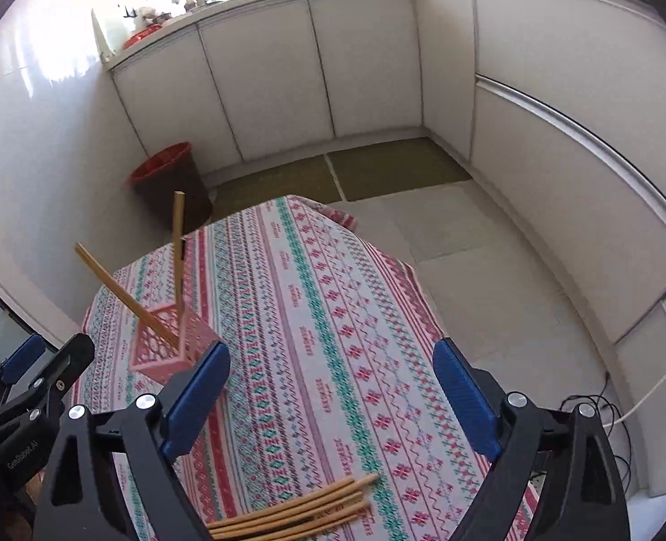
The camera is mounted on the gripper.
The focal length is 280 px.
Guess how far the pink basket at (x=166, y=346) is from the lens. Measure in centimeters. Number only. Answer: 27.6
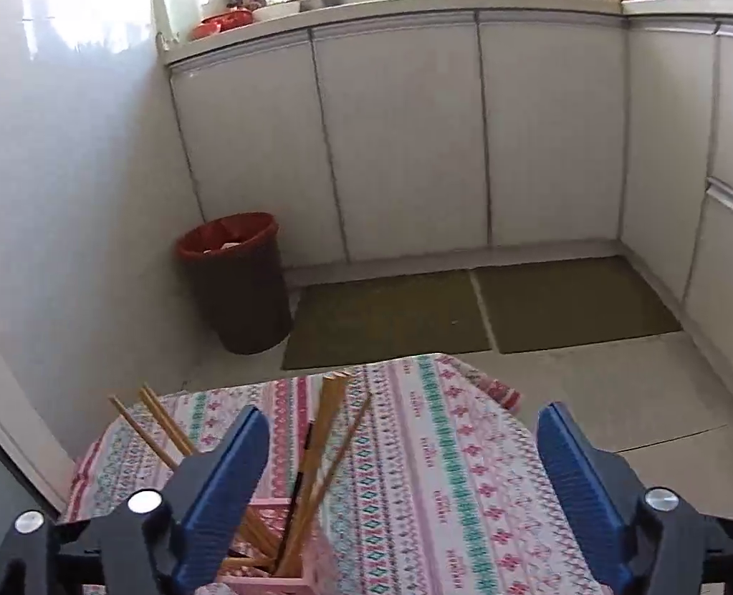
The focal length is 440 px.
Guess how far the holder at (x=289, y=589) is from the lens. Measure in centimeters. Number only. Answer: 26.2
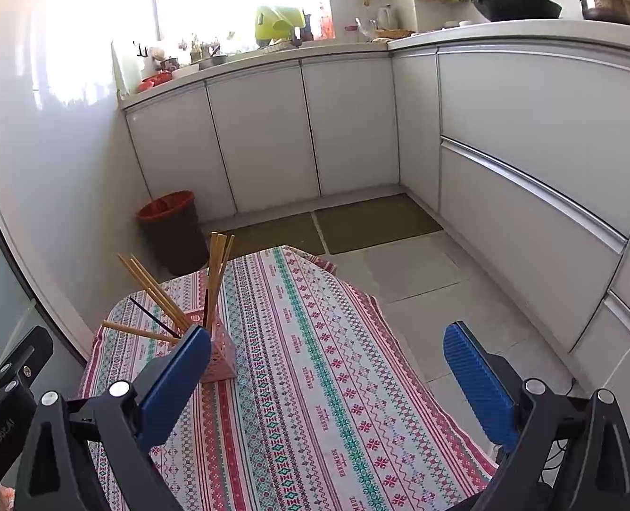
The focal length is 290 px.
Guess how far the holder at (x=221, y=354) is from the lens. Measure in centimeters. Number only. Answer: 39.3
